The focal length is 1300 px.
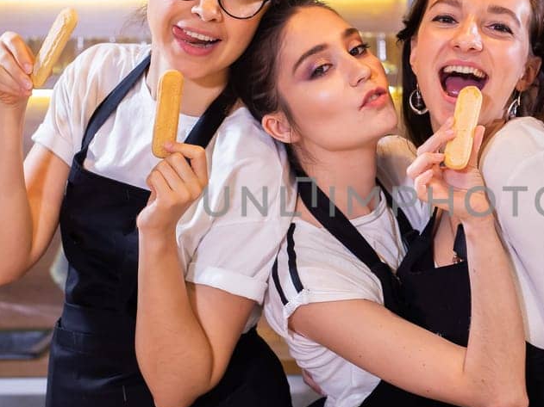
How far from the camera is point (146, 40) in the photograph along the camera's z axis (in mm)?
3496

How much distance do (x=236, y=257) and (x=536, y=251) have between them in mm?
461

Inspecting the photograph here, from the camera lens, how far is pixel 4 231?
7.16 feet

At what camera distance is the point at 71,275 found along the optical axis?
228 cm

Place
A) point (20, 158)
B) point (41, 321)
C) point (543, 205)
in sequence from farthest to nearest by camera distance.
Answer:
1. point (41, 321)
2. point (20, 158)
3. point (543, 205)

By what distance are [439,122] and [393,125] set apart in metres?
0.07

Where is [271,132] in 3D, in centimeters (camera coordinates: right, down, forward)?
(0, -11, 211)

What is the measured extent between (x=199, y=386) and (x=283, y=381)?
24 centimetres

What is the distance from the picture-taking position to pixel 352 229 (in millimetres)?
1994

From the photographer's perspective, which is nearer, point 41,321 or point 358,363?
point 358,363

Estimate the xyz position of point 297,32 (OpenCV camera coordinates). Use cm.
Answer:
(4, -27, 205)

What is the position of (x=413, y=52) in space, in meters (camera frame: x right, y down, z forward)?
(0.23, -0.24, 2.08)

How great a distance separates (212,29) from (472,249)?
550 mm

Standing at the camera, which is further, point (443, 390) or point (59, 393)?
point (59, 393)

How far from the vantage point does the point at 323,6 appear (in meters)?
2.10

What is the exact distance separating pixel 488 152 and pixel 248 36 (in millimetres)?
460

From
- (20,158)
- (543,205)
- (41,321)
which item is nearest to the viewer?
(543,205)

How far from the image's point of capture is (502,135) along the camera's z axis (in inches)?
73.0

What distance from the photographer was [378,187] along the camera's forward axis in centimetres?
218

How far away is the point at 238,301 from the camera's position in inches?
77.9

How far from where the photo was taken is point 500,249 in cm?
178

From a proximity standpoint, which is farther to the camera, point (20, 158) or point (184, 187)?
point (20, 158)

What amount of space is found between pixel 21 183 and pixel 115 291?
23cm
